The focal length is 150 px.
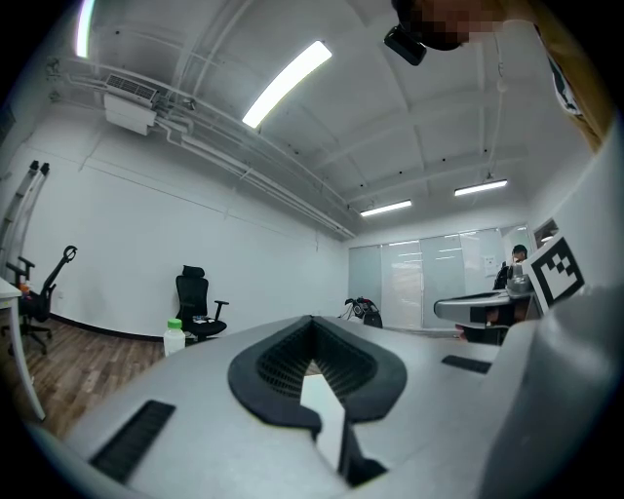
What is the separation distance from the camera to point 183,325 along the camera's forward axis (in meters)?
1.366

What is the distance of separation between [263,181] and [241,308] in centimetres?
233.0

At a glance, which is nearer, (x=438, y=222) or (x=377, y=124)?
(x=377, y=124)

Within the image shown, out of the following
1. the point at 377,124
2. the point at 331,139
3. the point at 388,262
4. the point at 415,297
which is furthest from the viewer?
the point at 388,262

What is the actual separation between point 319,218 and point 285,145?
1920 mm

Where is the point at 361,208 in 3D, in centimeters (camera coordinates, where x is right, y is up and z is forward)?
(166.2, 132.5, 471.9)

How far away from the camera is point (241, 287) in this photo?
95.69 inches

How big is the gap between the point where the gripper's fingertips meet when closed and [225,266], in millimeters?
2620

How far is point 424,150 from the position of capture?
244.7cm

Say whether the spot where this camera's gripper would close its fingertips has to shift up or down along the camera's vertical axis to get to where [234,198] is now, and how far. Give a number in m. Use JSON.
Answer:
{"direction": "up", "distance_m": 0.975}

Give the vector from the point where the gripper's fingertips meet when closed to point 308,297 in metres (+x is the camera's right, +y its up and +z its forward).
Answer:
(-0.093, -1.259, 3.579)

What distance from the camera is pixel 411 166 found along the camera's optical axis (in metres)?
2.912

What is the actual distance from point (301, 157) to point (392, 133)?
1.997m

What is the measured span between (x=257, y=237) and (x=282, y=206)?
3.484 ft

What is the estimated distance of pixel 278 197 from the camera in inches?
112.84

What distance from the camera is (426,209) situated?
3.673m

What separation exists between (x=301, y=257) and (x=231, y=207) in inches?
78.90

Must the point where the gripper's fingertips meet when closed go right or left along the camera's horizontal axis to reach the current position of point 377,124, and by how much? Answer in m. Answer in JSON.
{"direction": "right", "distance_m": 1.201}

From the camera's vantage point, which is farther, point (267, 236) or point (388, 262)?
point (388, 262)

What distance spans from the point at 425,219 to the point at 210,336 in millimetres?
5731

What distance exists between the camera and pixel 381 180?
357.9 centimetres

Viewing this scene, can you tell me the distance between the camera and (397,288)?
369.6 cm

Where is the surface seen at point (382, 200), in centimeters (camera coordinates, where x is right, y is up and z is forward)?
(222.4, 148.1, 424.1)

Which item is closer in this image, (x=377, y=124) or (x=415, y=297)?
(x=377, y=124)

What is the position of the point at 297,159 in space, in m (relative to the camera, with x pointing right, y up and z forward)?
(-0.323, 2.035, 3.087)

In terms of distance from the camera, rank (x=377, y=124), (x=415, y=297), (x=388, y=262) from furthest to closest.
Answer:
(x=388, y=262), (x=415, y=297), (x=377, y=124)

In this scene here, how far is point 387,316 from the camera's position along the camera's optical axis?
363.2 cm
